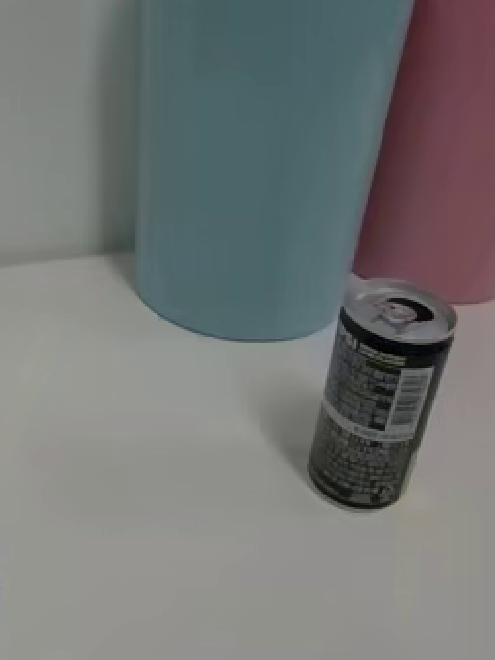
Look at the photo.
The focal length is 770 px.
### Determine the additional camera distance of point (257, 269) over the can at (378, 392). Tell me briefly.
13.1 centimeters farther.

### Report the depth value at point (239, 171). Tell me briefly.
Close to 43.7 centimeters.

